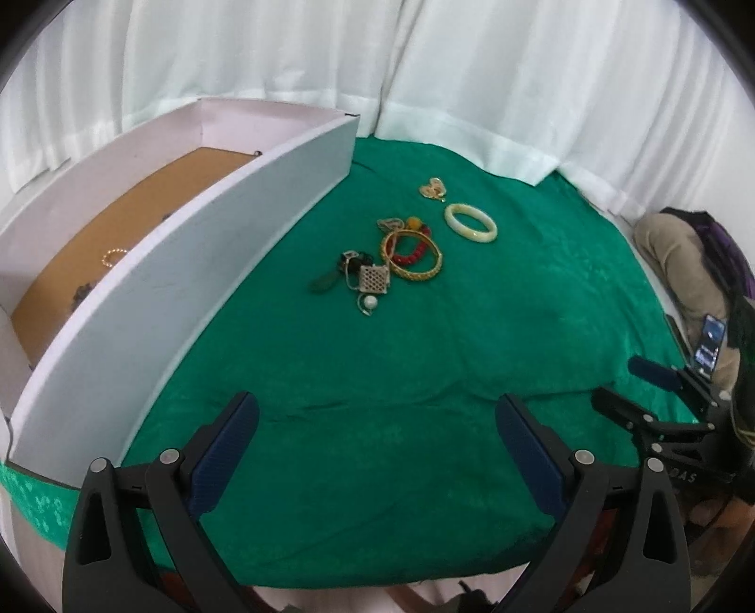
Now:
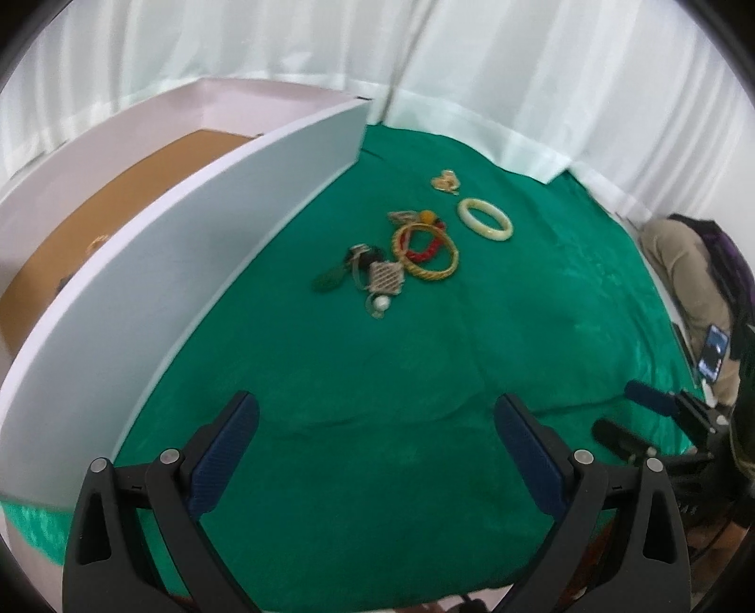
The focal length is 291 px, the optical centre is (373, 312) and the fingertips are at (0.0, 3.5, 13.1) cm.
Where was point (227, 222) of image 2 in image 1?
[230, 235]
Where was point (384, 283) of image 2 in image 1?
[372, 285]
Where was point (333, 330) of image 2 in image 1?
[326, 327]
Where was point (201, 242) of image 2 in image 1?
[207, 254]
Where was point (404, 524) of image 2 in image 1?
[390, 498]
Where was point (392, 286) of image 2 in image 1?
[379, 287]
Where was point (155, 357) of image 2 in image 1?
[168, 354]
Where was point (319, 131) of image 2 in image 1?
[313, 148]
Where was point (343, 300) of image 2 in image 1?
[335, 300]
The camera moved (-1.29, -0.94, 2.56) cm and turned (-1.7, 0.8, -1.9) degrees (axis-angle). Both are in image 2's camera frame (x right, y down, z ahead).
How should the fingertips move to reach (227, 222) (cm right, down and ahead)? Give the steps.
Match in image 1: (230, 235)
Lens distortion: too large to triangulate
Depth by eye ≈ 16.6 cm
Right of the camera ≈ -9.5 cm
Down from the camera ≈ -5.9 cm
Offset = (right, down, depth) - fingertips = (-9.5, -5.9, 16.6) - (0.0, 3.5, 13.1) = (-9.5, -9.4, 3.5) cm
Is that point where the fingertips would close? no
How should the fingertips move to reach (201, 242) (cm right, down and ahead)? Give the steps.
Match in image 1: (207, 254)
Lens distortion: too large to triangulate
Depth by eye ≈ 14.9 cm
Right of the camera ≈ -10.3 cm
Down from the camera ≈ -4.2 cm
Offset = (right, down, depth) - fingertips = (-10.3, -4.2, 14.9) - (0.0, 3.5, 13.1) = (-10.3, -7.7, 1.8) cm
Is that point where the fingertips would close? no
